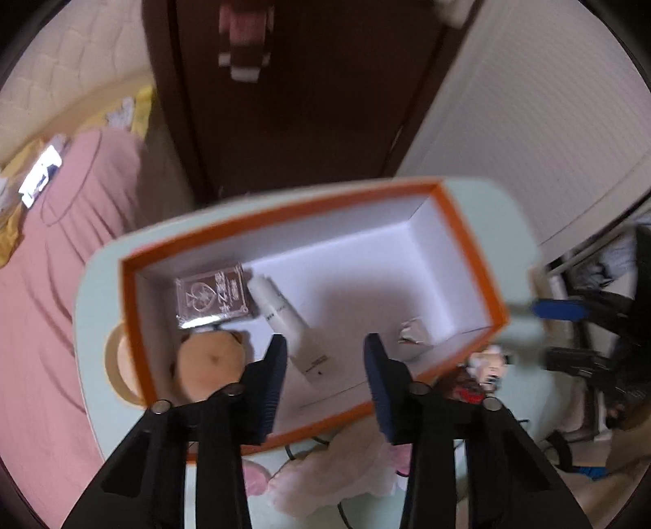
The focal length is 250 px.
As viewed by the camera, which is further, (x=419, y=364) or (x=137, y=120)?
(x=137, y=120)

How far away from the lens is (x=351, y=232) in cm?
21.8

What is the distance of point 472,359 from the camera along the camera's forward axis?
185 mm

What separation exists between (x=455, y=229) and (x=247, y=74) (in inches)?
20.03

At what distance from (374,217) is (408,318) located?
0.09 meters

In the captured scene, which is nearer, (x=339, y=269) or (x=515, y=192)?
(x=339, y=269)

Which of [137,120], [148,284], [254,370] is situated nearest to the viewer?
[254,370]

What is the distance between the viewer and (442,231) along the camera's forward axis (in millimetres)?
199

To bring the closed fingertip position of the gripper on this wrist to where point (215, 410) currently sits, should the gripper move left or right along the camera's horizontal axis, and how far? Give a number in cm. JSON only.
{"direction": "left", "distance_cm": 3.4}

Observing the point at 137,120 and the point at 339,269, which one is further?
the point at 137,120

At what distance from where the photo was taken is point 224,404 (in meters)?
0.07

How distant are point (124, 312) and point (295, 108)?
0.70m

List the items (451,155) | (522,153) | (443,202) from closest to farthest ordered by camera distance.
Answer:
(443,202), (522,153), (451,155)

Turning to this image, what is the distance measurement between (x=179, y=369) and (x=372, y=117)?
2.721ft

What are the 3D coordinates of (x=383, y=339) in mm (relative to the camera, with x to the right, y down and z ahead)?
(48, 51, 196)

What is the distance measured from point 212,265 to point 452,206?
19.0 cm

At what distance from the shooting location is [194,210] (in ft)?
2.71

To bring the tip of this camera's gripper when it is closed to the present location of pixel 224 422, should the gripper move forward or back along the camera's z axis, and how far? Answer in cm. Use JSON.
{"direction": "back", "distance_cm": 7.1}

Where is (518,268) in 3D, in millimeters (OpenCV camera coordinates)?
(258, -11, 261)

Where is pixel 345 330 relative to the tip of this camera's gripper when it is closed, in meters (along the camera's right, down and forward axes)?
(0.016, 0.007, 0.062)

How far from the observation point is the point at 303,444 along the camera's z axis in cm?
16.2

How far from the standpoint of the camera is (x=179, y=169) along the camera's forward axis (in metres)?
0.64

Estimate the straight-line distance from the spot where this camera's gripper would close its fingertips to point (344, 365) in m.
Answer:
0.06

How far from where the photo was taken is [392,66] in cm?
49.8

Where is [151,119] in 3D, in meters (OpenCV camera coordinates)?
(-0.427, -0.387, 0.413)

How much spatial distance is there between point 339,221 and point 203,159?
0.71 metres

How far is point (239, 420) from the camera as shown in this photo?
0.221 feet
